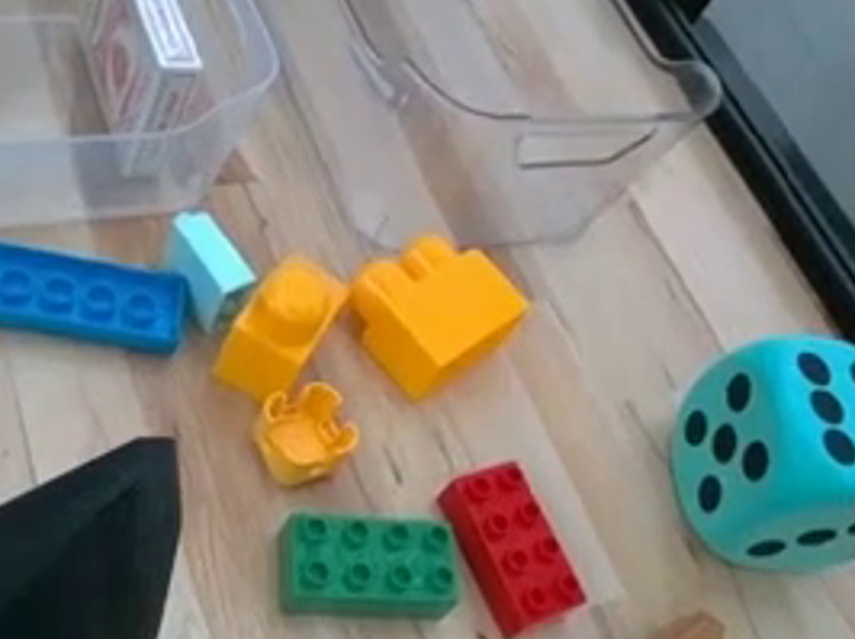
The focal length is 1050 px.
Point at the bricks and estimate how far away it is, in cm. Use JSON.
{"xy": [493, 547], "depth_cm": 41.1}
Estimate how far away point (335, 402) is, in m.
0.417
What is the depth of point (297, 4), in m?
0.590
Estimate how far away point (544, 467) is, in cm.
46.9
